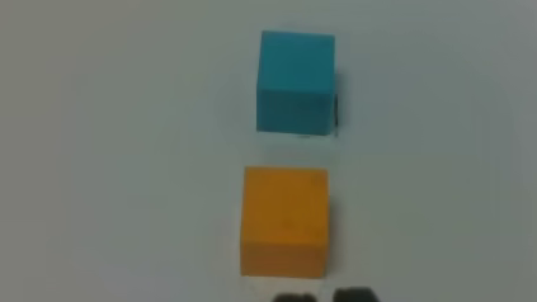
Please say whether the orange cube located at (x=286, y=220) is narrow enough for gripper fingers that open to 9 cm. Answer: yes
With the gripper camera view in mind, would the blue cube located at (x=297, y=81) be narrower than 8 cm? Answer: yes
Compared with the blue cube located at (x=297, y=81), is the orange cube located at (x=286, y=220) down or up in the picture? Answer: down
